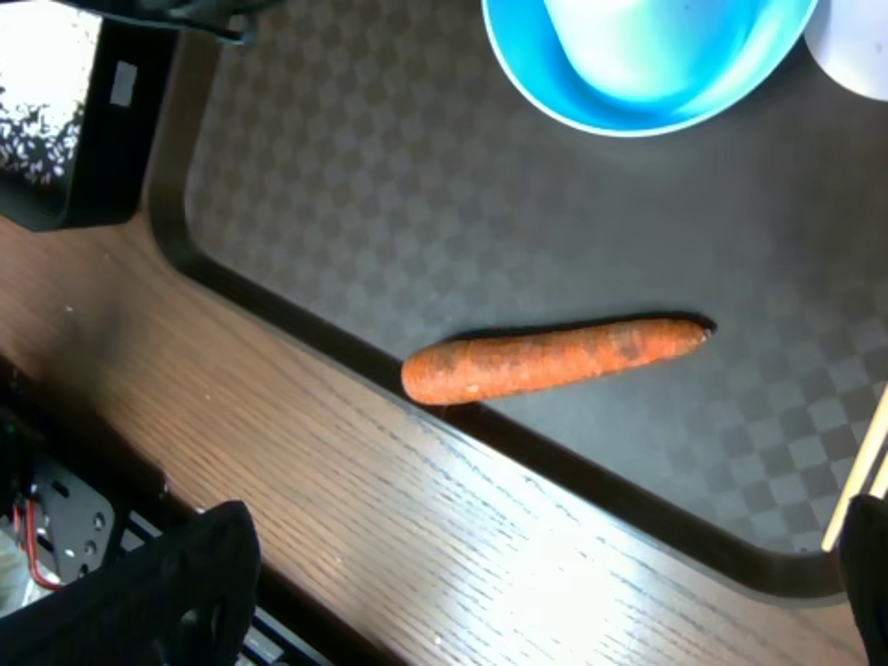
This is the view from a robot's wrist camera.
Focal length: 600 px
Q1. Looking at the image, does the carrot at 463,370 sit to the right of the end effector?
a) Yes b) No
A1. b

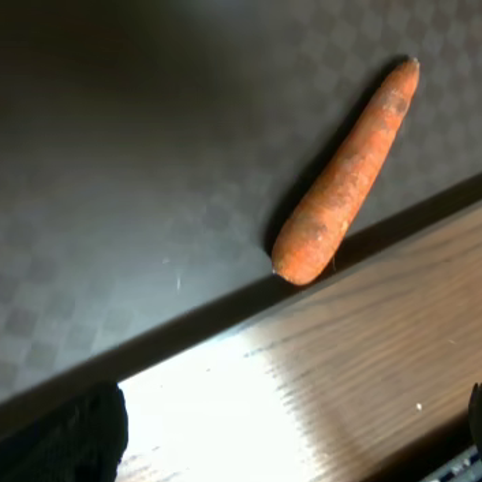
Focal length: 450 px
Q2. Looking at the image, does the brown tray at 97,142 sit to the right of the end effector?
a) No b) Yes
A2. a

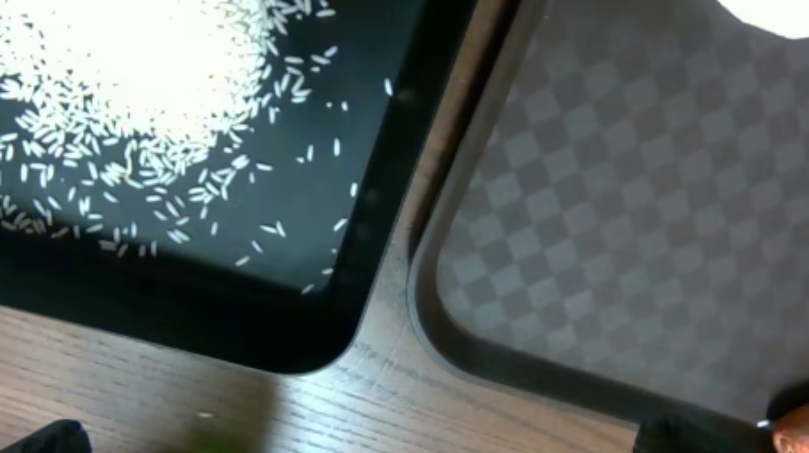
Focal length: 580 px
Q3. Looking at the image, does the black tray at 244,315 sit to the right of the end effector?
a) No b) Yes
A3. a

